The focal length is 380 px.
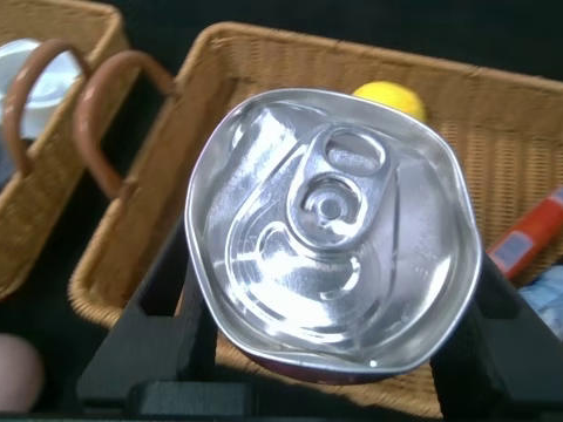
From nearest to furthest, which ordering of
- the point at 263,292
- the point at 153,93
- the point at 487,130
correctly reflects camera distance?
the point at 263,292, the point at 487,130, the point at 153,93

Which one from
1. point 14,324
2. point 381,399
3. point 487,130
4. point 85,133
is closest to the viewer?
point 381,399

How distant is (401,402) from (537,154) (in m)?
0.30

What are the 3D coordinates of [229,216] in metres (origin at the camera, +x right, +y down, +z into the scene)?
(-0.013, 0.001, 0.094)

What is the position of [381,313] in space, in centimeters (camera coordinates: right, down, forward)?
(2.3, 2.3, 8.5)

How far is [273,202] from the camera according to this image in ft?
0.31

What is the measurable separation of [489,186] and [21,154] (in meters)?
0.41

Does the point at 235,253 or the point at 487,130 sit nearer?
the point at 235,253

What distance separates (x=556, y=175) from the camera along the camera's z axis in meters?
0.37

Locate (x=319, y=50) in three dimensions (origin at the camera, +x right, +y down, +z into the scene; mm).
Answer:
(38, -157, 374)

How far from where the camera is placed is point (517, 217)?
350 mm

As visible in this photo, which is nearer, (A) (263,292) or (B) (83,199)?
(A) (263,292)

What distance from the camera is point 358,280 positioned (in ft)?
0.28

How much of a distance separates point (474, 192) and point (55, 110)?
38.8 cm

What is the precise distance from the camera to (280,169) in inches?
3.80

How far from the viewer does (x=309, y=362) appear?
81 millimetres

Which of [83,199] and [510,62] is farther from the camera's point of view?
[510,62]

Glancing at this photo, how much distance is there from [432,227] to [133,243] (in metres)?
0.27

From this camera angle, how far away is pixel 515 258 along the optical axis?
0.991 ft

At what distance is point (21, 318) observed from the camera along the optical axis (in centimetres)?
31.2

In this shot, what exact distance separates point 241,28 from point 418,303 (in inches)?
14.18

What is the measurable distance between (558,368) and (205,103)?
37.5 cm

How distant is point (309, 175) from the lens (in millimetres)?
94
